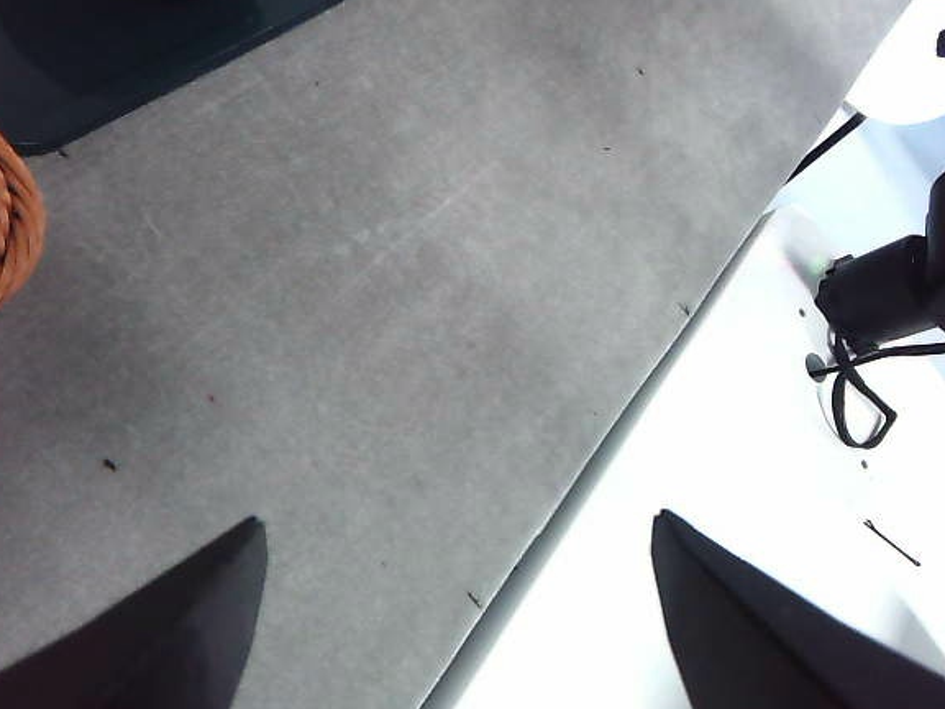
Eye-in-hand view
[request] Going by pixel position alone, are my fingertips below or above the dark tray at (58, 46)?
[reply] below
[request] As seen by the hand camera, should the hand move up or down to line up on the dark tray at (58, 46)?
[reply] up
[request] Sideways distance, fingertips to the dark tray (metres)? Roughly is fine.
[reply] left by 0.16
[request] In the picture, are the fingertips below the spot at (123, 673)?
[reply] no
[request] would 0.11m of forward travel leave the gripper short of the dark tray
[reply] yes
